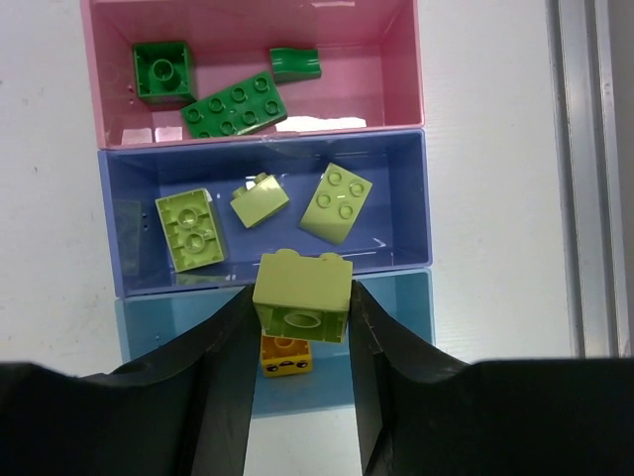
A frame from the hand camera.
Which side of the small green brick at (190, 222) would I tap, left or right as seen in the image, to move it closer to the pale yellow-green plastic brick at (302, 292)? -> Left
If the arm was aimed at the pale yellow-green plastic brick at (302, 292) but stopped at the small green brick at (190, 222), on which side of its target did it miss, right or left? -> Left
Would it be correct to say the small green brick at (190, 222) sits farther from the lens than the pale yellow-green plastic brick at (302, 292)? -> Yes
